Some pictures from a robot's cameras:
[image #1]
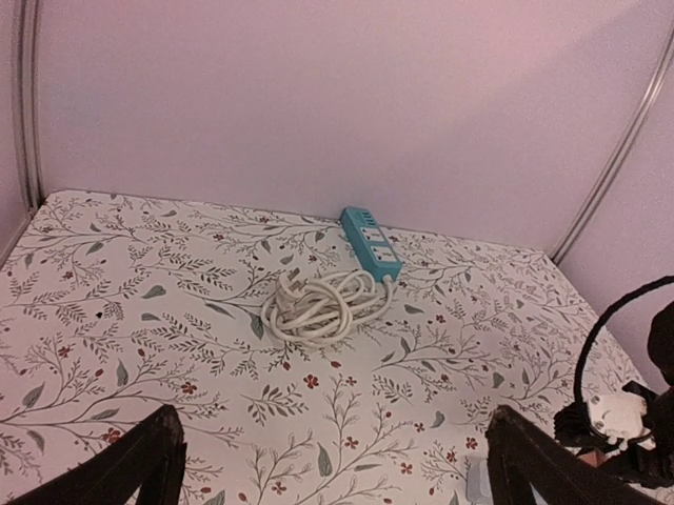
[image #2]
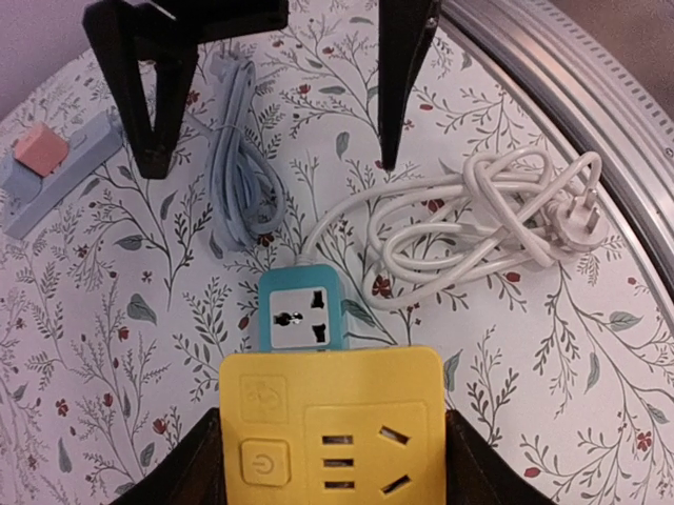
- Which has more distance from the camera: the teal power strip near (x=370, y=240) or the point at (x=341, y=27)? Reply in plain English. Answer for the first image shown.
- The teal power strip near (x=370, y=240) is the more distant one.
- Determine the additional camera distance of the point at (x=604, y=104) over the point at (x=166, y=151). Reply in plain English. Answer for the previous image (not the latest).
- The point at (x=604, y=104) sits 0.105 m further back.
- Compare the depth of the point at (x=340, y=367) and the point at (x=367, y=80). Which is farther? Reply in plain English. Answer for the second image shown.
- The point at (x=367, y=80) is farther.
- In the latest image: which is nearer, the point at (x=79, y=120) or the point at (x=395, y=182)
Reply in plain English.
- The point at (x=395, y=182) sits closer.
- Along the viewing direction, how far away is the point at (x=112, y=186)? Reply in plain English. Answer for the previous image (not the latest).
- That's 0.503 m.
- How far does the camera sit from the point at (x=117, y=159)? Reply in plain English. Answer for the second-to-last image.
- Roughly 0.478 m.
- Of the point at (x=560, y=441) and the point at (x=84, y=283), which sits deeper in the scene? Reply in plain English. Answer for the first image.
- The point at (x=84, y=283), by depth.
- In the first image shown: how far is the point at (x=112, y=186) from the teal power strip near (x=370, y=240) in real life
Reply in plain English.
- It comes to 0.431 m.
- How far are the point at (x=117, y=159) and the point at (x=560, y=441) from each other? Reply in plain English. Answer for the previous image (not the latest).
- Approximately 0.649 m.
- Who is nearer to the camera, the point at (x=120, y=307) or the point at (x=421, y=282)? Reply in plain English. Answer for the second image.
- Pretty sure it's the point at (x=421, y=282).
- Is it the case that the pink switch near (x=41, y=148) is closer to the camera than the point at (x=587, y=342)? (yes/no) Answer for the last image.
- no
